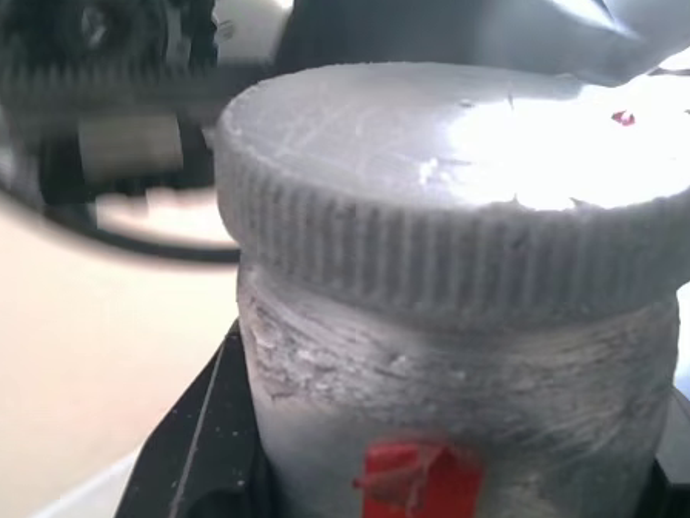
Check whether the distance from the camera to the spot at pixel (210, 480) is below 10 centimeters. Answer: yep
How far is the spot at pixel (390, 74) from where the picture was taken (centimetres)? Answer: 7.5 centimeters
Is it the case that the spot at pixel (171, 484) is closer to the camera than the spot at pixel (672, 2)? Answer: yep
what is distance of the spot at pixel (287, 460) to the camera
[centimetres] Answer: 6.1 centimeters
From this vantage point, how far off is the spot at pixel (575, 253) (centimetres)? Answer: 5.0 centimeters
